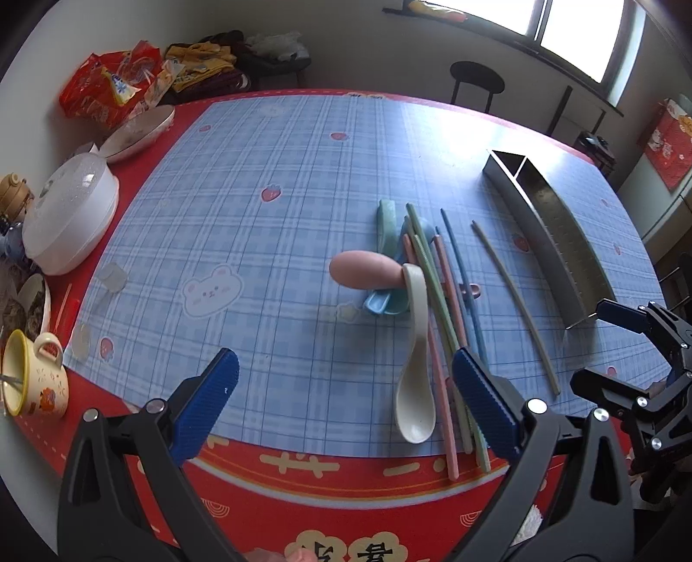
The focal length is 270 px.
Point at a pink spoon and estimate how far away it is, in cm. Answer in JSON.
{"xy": [361, 270], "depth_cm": 21.8}
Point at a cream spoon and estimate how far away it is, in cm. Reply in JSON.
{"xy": [415, 346], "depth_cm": 19.6}
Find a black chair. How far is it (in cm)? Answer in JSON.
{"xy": [476, 82], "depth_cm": 81.1}
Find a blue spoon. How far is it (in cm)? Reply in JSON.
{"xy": [385, 303], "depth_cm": 21.2}
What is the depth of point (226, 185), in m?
0.32
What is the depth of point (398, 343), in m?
0.23
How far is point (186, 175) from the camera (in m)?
0.33
